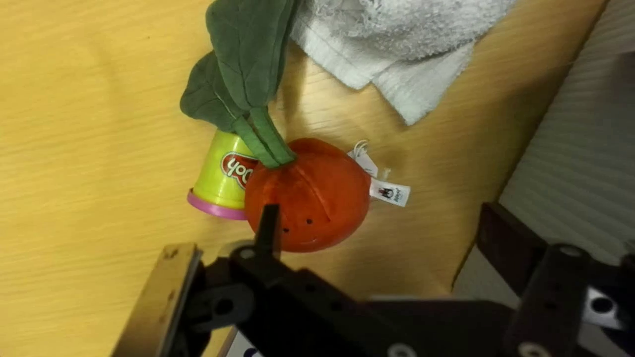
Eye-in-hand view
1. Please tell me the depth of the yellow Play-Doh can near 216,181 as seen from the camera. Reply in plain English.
Looking through the camera, the yellow Play-Doh can near 216,181 is about 24.1 centimetres away.
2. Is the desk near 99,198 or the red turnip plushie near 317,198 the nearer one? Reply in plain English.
Between the red turnip plushie near 317,198 and the desk near 99,198, the nearer to the camera turns out to be the red turnip plushie.
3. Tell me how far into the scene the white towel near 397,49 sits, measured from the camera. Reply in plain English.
Measured from the camera, the white towel near 397,49 is 21.5 centimetres away.
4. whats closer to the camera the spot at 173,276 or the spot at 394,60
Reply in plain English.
Looking at the spot at 173,276 and the spot at 394,60, the camera sits closer to the spot at 173,276.
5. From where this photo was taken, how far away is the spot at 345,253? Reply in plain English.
Relative to the camera, the spot at 345,253 sits at a depth of 29.0 centimetres.
